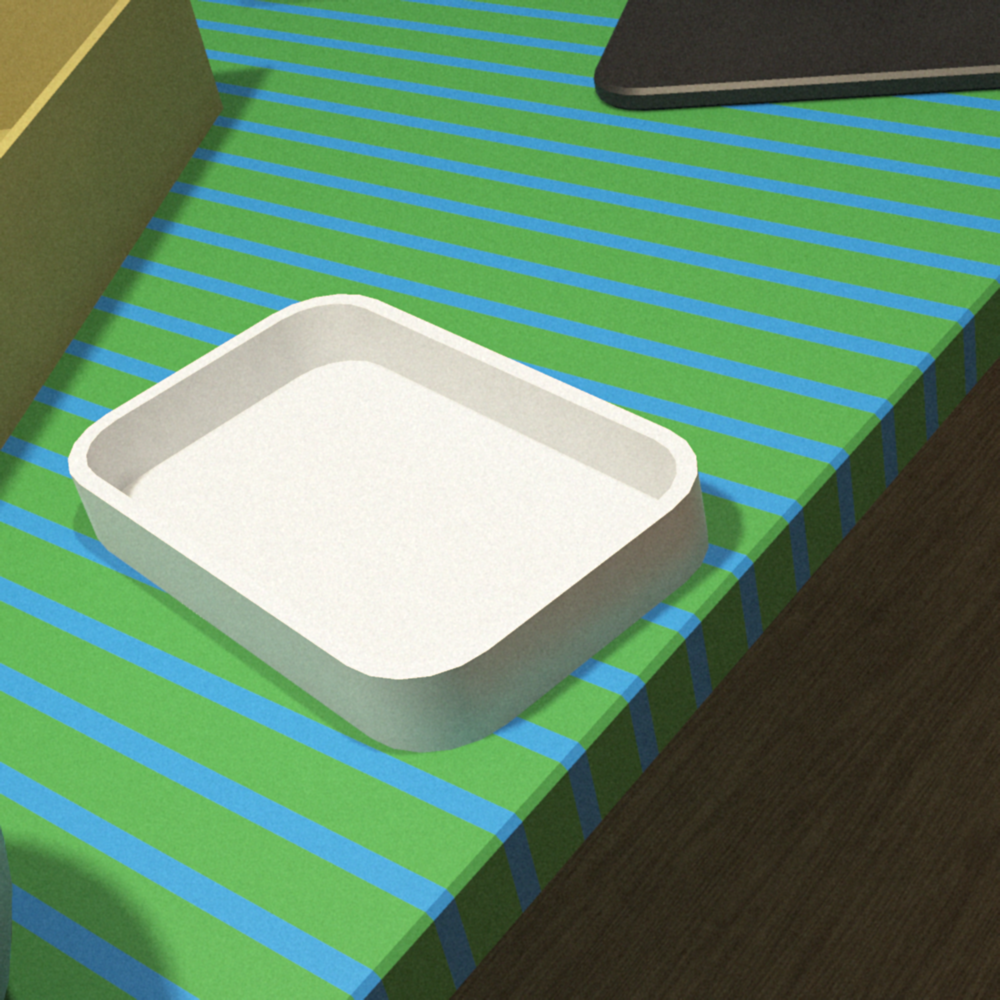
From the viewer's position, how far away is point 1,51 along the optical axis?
2.616 feet

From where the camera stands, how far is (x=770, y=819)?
125.3 cm

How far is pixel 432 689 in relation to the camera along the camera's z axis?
0.440 metres

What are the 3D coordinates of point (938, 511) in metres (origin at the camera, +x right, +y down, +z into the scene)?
(0.364, 0.010, 1.479)

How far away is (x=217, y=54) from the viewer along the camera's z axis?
0.854 metres

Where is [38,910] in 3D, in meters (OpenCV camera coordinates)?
(-0.113, 0.100, 0.436)

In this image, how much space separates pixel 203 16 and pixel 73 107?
0.251 metres

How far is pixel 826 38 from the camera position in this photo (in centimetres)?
71.6

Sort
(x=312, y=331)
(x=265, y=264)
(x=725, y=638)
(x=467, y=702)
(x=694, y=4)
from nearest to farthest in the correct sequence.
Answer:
1. (x=467, y=702)
2. (x=725, y=638)
3. (x=312, y=331)
4. (x=265, y=264)
5. (x=694, y=4)

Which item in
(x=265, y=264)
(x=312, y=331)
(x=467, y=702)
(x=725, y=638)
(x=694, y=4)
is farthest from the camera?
(x=694, y=4)

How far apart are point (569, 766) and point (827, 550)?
0.125 m

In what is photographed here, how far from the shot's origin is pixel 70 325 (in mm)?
658

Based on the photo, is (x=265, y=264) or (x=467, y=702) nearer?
(x=467, y=702)

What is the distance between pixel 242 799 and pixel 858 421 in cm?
21.2

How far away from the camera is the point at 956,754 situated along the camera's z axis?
126.7cm

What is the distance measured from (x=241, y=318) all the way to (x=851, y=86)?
251 millimetres

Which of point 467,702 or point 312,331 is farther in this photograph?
point 312,331

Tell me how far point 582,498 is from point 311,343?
0.129 metres

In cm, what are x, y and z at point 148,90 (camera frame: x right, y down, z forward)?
(-14.4, -16.7, 72.8)

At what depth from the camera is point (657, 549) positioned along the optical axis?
47.2 cm

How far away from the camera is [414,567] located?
1.669ft

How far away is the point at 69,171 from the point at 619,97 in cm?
21.9

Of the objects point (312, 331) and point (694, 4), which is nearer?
point (312, 331)
